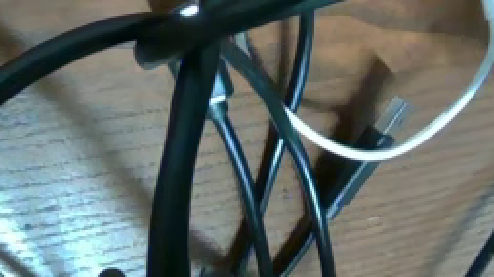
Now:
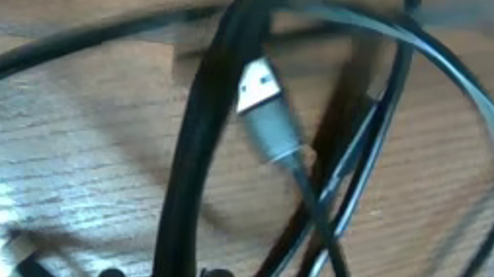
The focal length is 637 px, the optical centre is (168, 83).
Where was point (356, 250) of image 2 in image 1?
[355, 257]
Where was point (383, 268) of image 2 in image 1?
[382, 274]
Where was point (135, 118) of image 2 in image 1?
[133, 125]
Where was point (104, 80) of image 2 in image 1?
[102, 89]
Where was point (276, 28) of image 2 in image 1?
moved
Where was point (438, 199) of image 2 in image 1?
[435, 205]
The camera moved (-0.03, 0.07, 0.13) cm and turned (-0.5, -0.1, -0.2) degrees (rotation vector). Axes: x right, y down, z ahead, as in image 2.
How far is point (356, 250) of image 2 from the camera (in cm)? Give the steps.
Match in image 1: (355, 257)
Lens distortion: small
Without the rotation = (355, 257) rotated by (0.5, 0.1, 0.2) degrees = (355, 252)
Disparity in y = 252 − 250 = 2 px, too small to triangulate
Estimated depth ≈ 22.0 cm
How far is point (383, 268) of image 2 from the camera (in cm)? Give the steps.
Match in image 1: (382, 274)
Lens distortion: small
Without the rotation = (382, 274) rotated by (0.5, 0.1, 0.2) degrees = (382, 269)
Disparity in x = 382 − 383 = -1 px, too small to triangulate
Estimated depth ≈ 22.7 cm
